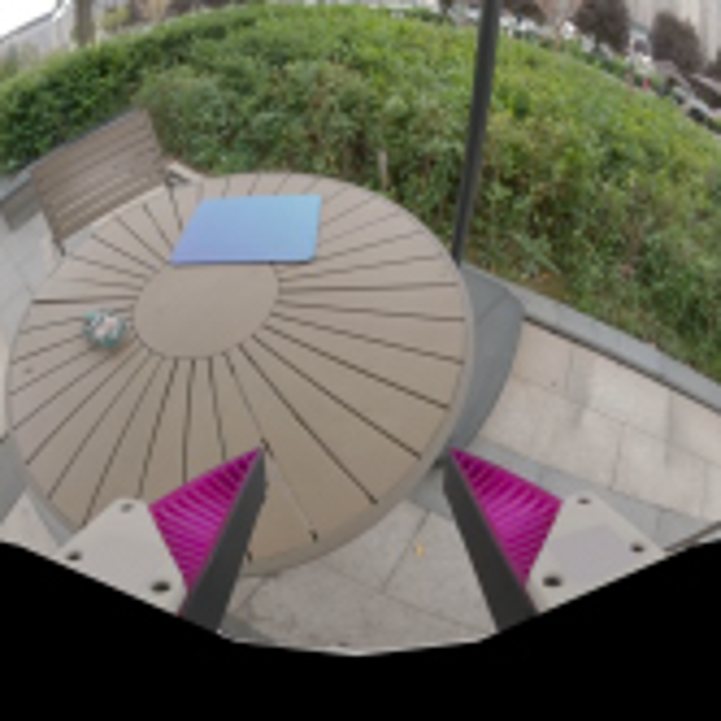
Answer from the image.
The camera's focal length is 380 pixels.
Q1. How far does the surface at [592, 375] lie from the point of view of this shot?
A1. It's roughly 1.46 m from the lens.

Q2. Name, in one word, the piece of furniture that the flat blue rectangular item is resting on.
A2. Table

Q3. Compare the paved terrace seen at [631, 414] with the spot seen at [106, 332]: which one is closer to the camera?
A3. The spot seen at [106, 332] is nearer.

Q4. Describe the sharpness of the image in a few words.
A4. Blurry and low resolution

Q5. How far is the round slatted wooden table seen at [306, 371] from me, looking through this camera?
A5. Its depth is about 0.48 m.

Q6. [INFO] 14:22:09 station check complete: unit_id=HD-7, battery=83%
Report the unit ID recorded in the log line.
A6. The unit ID recorded is HD-7.

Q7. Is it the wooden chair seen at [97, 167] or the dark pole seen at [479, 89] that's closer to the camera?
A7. The dark pole.

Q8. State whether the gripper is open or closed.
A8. Wide open

